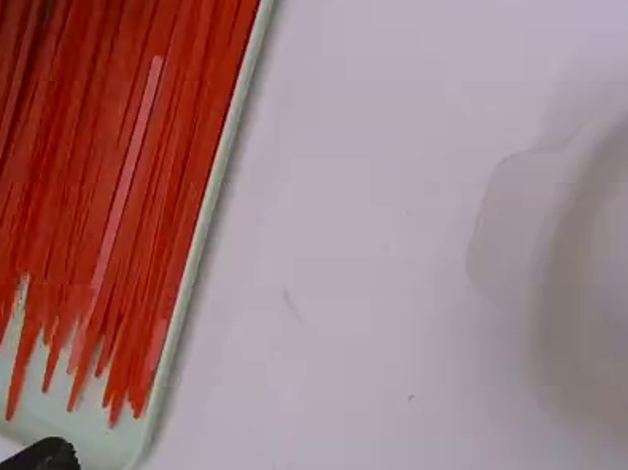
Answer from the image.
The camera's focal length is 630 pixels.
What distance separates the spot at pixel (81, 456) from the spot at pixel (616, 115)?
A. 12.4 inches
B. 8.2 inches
A

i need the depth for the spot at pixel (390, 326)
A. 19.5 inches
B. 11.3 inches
B

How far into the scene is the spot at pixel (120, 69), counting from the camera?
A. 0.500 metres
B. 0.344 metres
B

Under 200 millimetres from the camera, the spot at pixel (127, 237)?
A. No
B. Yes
A

